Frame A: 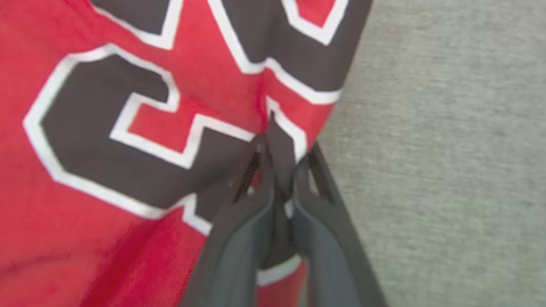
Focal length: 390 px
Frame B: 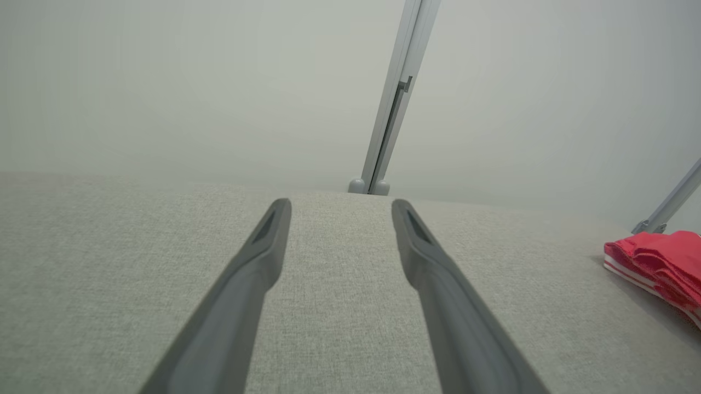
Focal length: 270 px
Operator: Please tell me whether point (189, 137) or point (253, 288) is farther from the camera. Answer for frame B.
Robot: point (189, 137)
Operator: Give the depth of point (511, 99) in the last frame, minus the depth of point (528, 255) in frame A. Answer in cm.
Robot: 54.8cm
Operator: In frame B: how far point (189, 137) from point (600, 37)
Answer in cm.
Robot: approximately 96.5cm
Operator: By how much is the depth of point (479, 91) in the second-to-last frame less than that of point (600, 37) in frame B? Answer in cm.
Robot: 48.8cm
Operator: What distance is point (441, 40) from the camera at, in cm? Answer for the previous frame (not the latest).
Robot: approximately 11.6cm
